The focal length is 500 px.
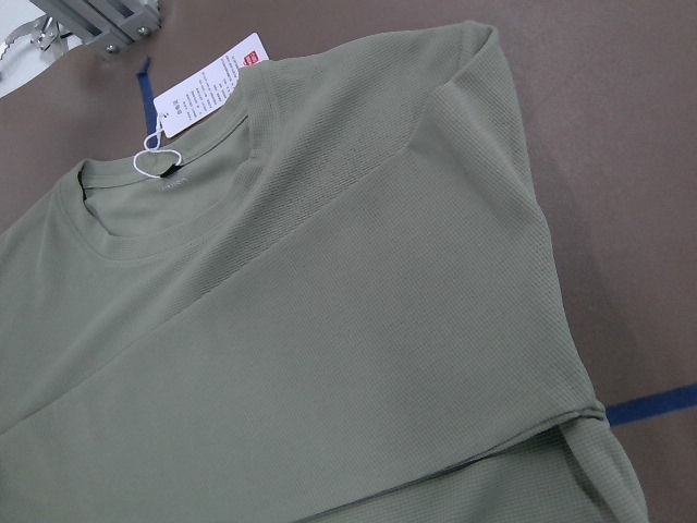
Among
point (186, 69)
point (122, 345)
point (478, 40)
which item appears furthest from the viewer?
point (186, 69)

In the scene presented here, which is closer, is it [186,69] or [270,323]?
[270,323]

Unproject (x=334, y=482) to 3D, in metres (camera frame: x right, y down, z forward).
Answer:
(-0.009, 0.128, 0.289)

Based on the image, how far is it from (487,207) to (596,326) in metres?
0.086

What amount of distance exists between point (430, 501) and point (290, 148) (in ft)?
0.781

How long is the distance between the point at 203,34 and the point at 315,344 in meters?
0.270

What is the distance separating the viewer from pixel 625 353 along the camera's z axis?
0.846 ft

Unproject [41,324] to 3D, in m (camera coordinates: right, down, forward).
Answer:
(-0.244, 0.051, 0.398)

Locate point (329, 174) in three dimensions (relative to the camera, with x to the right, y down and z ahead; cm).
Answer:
(-1.4, -5.7, 33.8)

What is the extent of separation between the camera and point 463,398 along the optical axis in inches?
10.75

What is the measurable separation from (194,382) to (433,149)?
217mm

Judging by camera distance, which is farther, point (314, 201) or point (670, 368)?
point (314, 201)

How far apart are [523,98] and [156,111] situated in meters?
0.280

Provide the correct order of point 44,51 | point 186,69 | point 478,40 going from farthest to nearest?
point 44,51, point 186,69, point 478,40

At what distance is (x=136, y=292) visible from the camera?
0.371 m

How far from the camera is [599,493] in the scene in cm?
24.3

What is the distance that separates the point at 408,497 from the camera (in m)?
0.277

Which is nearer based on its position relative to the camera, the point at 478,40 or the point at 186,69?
the point at 478,40

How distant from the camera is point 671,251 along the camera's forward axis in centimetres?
26.1

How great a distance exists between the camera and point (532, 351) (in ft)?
0.826

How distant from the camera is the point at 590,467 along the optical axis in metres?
0.234

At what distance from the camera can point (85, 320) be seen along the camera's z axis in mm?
384

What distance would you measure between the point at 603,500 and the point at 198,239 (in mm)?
293
